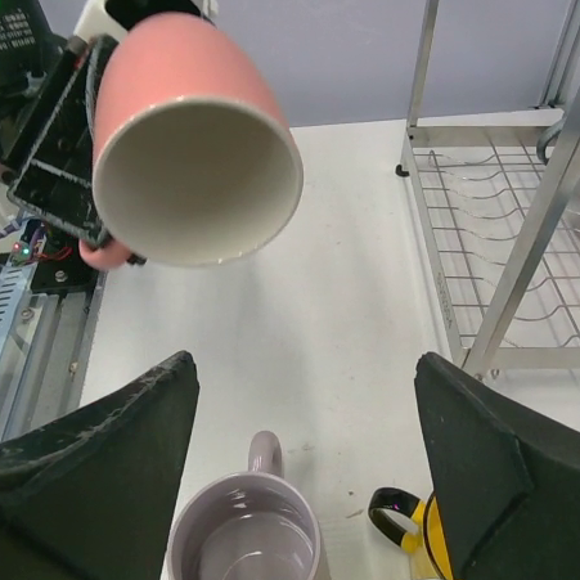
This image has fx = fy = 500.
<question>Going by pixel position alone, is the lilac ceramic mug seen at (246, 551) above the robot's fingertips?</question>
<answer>No.</answer>
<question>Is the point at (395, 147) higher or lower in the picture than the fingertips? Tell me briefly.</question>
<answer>In the picture, the point at (395, 147) appears higher than the fingertips.</answer>
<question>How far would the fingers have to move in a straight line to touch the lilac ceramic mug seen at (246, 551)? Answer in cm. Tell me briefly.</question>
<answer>27.4 centimetres from the fingertips.</answer>
